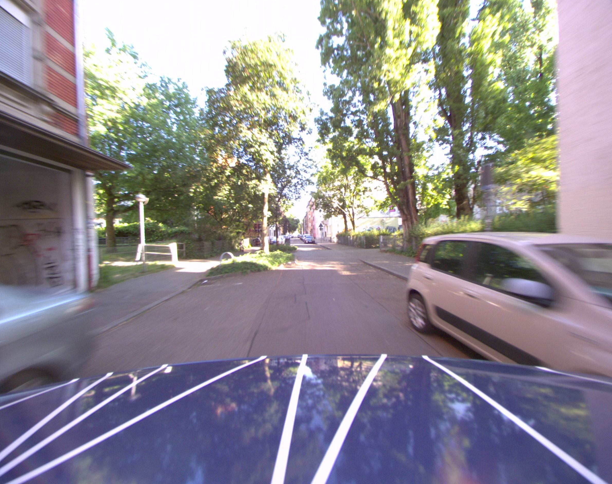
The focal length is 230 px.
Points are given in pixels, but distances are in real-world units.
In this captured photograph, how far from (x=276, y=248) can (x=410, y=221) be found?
1179cm

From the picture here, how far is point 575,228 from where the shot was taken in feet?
16.5

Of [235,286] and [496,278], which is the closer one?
[496,278]

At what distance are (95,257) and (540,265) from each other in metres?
9.84

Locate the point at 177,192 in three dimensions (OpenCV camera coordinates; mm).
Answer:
(-10246, -3888, 18456)

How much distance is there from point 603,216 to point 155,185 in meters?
22.1

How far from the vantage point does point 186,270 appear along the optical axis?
11434 mm

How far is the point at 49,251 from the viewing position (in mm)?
6185

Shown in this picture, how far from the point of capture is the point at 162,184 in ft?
52.9

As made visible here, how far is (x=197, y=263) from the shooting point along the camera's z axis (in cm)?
1380

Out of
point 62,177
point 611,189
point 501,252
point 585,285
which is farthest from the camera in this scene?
point 62,177

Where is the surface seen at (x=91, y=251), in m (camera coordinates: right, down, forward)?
(-6.24, 0.28, 6.76)

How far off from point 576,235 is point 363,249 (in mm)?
16081

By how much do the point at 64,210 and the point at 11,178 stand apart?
61.2 inches

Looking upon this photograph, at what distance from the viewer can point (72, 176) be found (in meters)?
6.24

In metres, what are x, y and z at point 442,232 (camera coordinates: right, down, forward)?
(5.71, -0.39, 9.77)

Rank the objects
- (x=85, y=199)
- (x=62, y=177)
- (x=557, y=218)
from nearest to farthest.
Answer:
1. (x=557, y=218)
2. (x=62, y=177)
3. (x=85, y=199)

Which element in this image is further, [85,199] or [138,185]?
[138,185]

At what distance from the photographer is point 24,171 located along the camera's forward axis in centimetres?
603

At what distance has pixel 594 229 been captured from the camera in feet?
15.4

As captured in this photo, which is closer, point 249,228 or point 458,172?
point 458,172

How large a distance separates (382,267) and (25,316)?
1044 cm

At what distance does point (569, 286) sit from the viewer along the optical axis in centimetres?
259
